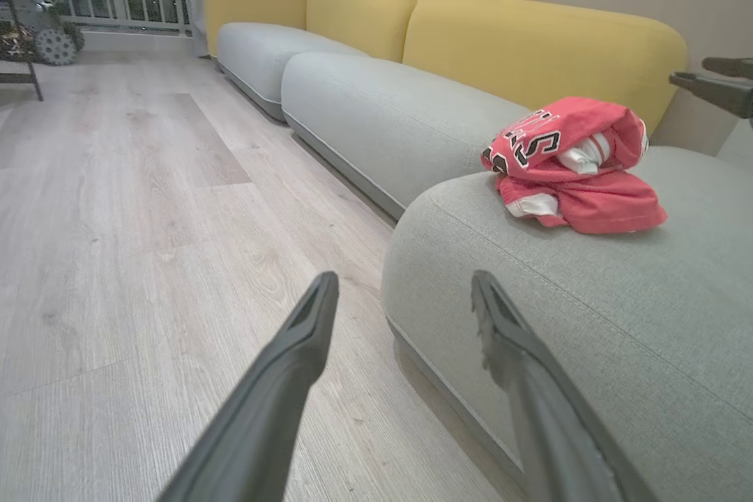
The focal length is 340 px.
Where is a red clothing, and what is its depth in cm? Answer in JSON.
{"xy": [603, 203], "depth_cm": 39.6}
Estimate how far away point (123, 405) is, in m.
0.501
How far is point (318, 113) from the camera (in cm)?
126.1
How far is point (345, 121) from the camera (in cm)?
112.3
